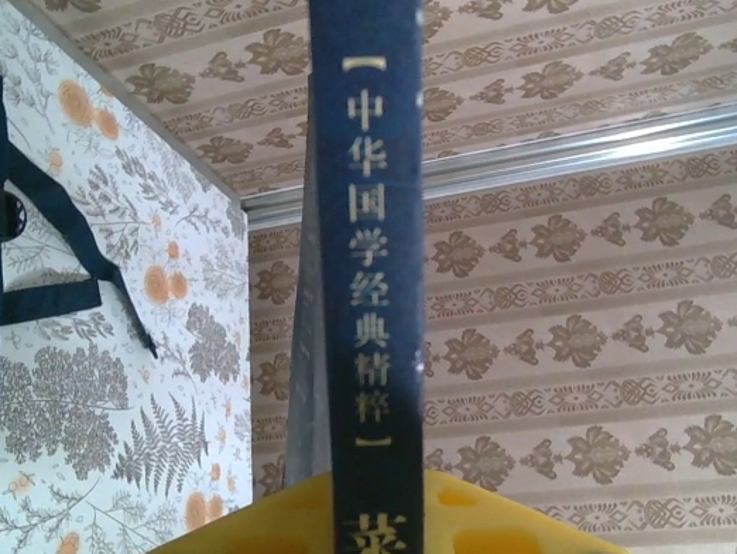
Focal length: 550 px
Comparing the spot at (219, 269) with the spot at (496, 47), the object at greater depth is the spot at (219, 269).
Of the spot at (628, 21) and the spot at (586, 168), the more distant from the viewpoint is the spot at (586, 168).
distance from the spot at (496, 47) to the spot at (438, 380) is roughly 40.4 centimetres
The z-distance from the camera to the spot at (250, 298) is 82.7 centimetres.
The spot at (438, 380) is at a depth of 72.1 centimetres.
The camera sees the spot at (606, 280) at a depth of 71.2 centimetres.
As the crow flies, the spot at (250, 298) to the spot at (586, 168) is 51.5 centimetres.
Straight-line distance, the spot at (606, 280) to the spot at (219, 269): 49.8 centimetres.
